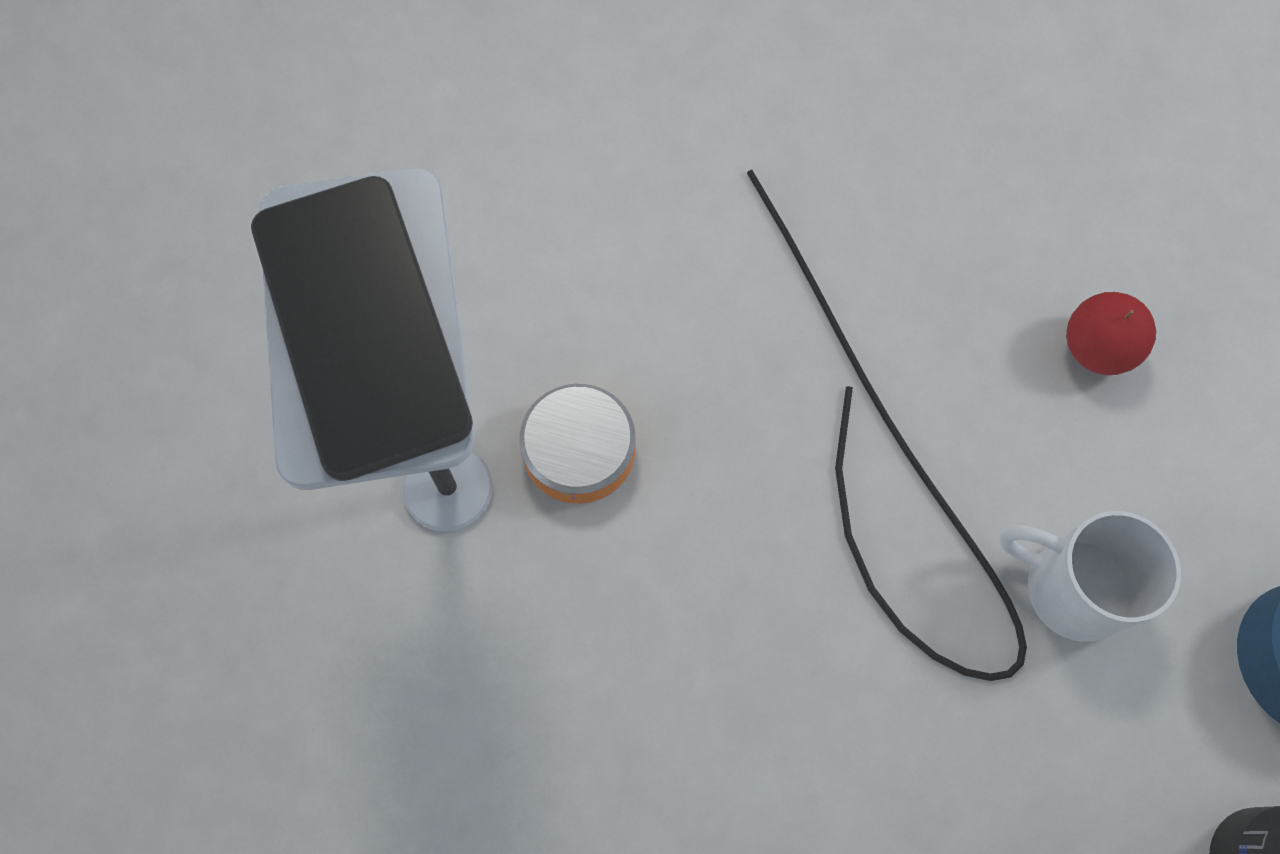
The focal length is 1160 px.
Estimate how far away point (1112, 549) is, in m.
0.839
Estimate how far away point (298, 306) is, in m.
0.572
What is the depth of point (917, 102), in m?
0.983
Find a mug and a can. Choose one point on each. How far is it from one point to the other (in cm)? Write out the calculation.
Mug: at (1103, 568), depth ≈ 84.6 cm
Can: at (578, 443), depth ≈ 84.1 cm
Gap across the image ≈ 39.3 cm
Depth gap = 84.6 − 84.1 = 0.5 cm
Straight-line distance = √(gap across the image² + depth gap²) = √(39.3² + 0.5²) = 39.3 cm
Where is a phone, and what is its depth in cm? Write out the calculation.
Position in the image: (360, 328)
Edges: (287, 351), (431, 303)
Span in pixels = √((431 − 287)² + (351 − 303)²) = 152 px
Actual span ≈ 7.3 cm
Depth = focal length × actual span / span in pixels = 1160 × 7.3 / 152 = 55.7 cm
